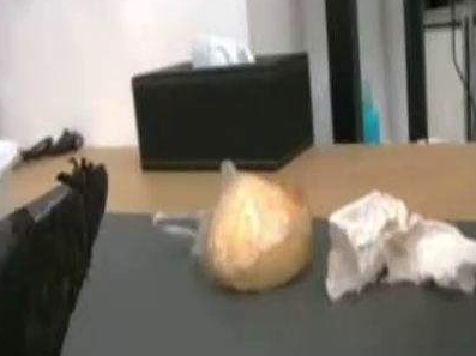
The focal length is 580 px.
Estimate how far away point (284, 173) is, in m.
0.69
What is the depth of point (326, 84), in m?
1.07
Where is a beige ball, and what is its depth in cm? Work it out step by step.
Pixel: (260, 236)
Endpoints: (210, 221), (311, 254)
Size in the image = √((311 − 210)² + (254 − 221)²) = 106 px
Real size ≈ 7.6 cm
Depth = focal length × real size ÷ size in the image = 580 × 7.6 ÷ 106 = 41.6 cm
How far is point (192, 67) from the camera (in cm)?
77.0
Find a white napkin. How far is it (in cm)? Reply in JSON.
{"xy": [380, 236], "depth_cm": 38.6}
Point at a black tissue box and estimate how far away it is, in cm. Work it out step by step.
Pixel: (243, 114)
Endpoints: (137, 123), (311, 109)
Size in the image = √((311 − 137)² + (123 − 109)²) = 175 px
Real size ≈ 22.7 cm
Depth = focal length × real size ÷ size in the image = 580 × 22.7 ÷ 175 = 75.2 cm
